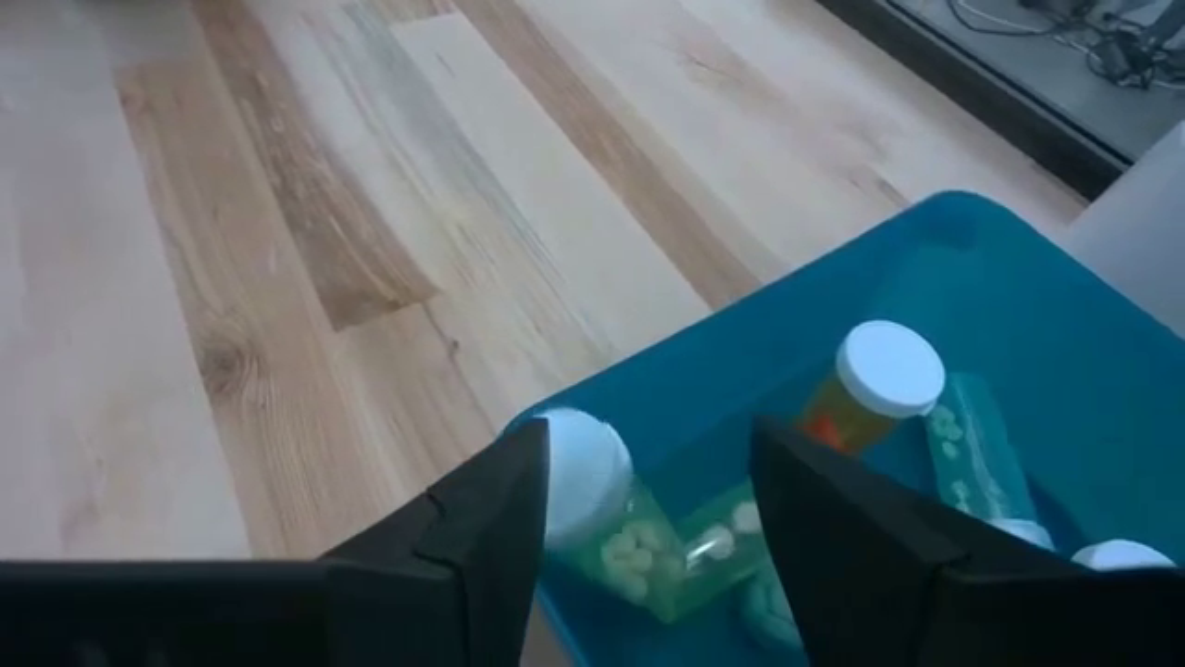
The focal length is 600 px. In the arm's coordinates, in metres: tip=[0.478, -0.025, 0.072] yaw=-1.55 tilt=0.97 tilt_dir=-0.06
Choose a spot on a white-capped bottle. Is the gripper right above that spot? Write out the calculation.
White-capped bottle: at (587, 475)
Spot straight below the gripper: (645, 463)
Gap right in the image ≈ -0.011 m
Gap up in the image ≈ -0.003 m
Image right, in the arm's axes = (cos(yaw), sin(yaw)) = (cos(-1.55), sin(-1.55)) = (0.021, -1.000)
Image up, in the arm's axes = (-sin(yaw), cos(yaw)) = (1.000, 0.021)
Move = gap right · image right + gap up · image up = -0.011 · (0.021, -1.000) + (-0.003) · (1.000, 0.021) = (-0.003, 0.011) m
Goal = tip + move = (0.478, -0.025) + (-0.003, 0.011) = (0.475, -0.014) m
Length of the move = √((-0.003)² + 0.011²) = 0.011 m
Lined up (within 0.02 m)? 0.011 < 0.02, so yes
